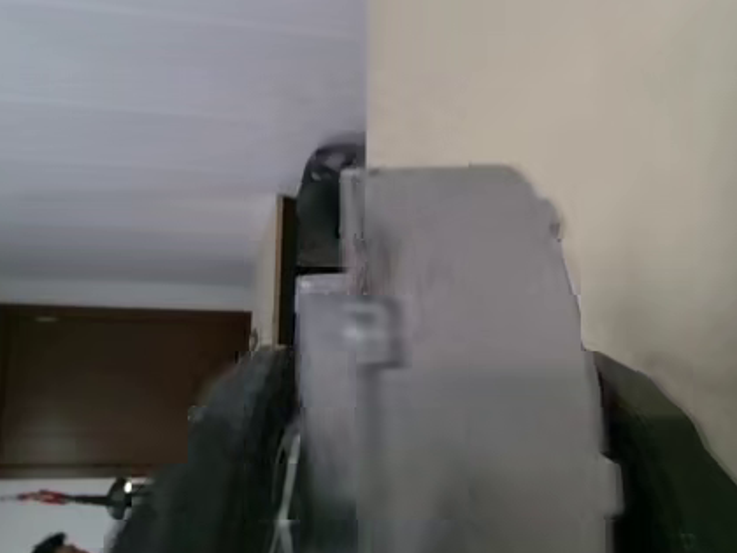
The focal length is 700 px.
[request] Is the lid near [341, 443] less than 13 centimeters out from the lens? Yes or no?
[reply] yes
[request] What's the distance from my viewpoint to the surface at [483, 216]?
[reply] 8.4 centimeters
[request] Measure how far the surface at [506, 373] and the surface at [483, 216] are from each other.
[reply] 2.0 centimeters
[request] So how far away from us is the surface at [279, 502] in this picture?
[reply] 8.0 centimeters
[request] Estimate depth: the surface at [560, 415].
[reply] 7.3 centimeters
[request] Depth reading at the surface at [697, 504]?
[reply] 6.7 centimeters
[request] For this image, determine the depth of the surface at [390, 453].
[reply] 7.2 centimeters
